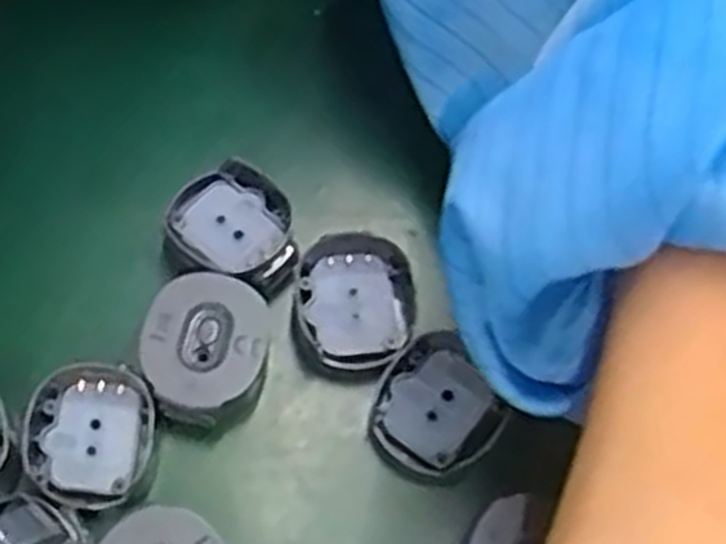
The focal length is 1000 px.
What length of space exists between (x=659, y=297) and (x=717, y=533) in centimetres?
3.3

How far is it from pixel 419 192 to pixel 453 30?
0.134 ft

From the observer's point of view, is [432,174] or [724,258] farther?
[432,174]

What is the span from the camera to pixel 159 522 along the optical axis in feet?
0.587

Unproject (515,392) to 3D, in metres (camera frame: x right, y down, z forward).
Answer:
(0.025, 0.020, 0.163)

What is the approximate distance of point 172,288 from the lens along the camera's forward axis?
7.79 inches

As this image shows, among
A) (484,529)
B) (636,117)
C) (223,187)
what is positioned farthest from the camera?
(223,187)

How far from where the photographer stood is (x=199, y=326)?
197mm

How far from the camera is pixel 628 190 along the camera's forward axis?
0.407ft

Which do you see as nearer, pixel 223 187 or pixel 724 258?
pixel 724 258

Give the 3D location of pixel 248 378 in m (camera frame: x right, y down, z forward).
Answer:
(-0.022, 0.021, 0.192)

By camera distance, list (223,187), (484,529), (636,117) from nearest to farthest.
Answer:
(636,117) → (484,529) → (223,187)

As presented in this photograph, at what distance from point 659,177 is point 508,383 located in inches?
2.05

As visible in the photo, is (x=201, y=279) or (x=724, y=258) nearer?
(x=724, y=258)

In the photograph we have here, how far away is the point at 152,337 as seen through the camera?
0.194 metres

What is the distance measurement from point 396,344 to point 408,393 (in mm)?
11

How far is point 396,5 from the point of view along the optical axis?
0.658 ft

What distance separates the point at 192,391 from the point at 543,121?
8.8 centimetres

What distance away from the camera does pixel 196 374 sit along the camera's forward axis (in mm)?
192

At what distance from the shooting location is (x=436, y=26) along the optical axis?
7.89 inches

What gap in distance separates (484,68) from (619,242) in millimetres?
81

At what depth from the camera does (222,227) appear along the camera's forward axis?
0.699ft

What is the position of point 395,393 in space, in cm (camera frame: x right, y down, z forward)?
(0.6, 2.5, 20.1)
